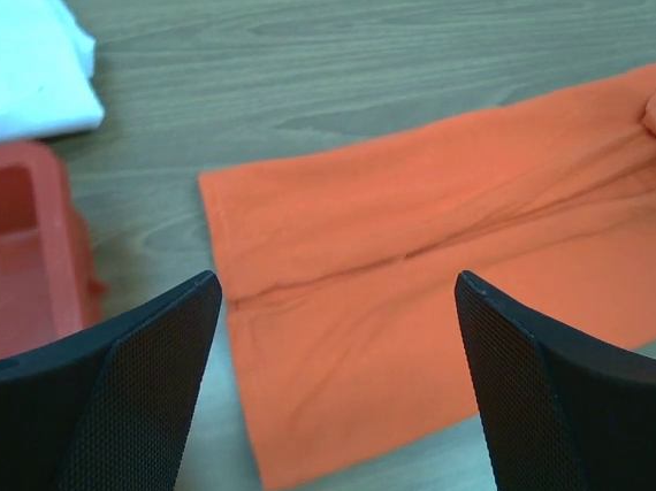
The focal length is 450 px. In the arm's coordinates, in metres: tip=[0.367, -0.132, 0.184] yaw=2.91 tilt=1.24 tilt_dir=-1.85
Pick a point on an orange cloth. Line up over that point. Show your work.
Orange cloth: pixel (574, 196)
Where the gripper would land: (313, 340)
Offset right in the image ≈ 0.203 m
Offset up in the image ≈ 0.112 m
Image right, in the arm's axes = (cos(yaw), sin(yaw)) = (cos(2.91), sin(2.91)) = (-0.973, 0.230)
Image up, in the arm's axes = (-sin(yaw), cos(yaw)) = (-0.230, -0.973)
Move = offset right × image right + offset up × image up = 0.203 × (-0.973, 0.230) + 0.112 × (-0.230, -0.973) = (-0.223, -0.062) m
Goal = tip + move = (0.367, -0.132) + (-0.223, -0.062) = (0.144, -0.194) m
Distance to move = √((-0.223)² + (-0.062)²) = 0.231 m
Lined up to begin with (within 0.02 m)? 0.231 ≥ 0.02, so no
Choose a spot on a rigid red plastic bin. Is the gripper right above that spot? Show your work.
Rigid red plastic bin: pixel (17, 247)
Where the gripper would land: (313, 340)
Offset right in the image ≈ -0.194 m
Offset up in the image ≈ 0.056 m
Image right, in the arm's axes = (cos(yaw), sin(yaw)) = (cos(2.91), sin(2.91)) = (-0.973, 0.230)
Image up, in the arm's axes = (-sin(yaw), cos(yaw)) = (-0.230, -0.973)
Move = offset right × image right + offset up × image up = -0.194 × (-0.973, 0.230) + 0.056 × (-0.230, -0.973) = (0.176, -0.099) m
Goal = tip + move = (0.367, -0.132) + (0.176, -0.099) = (0.543, -0.231) m
Distance to move = √(0.176² + (-0.099)²) = 0.202 m
Lined up (within 0.02 m)? 0.202 ≥ 0.02, so no
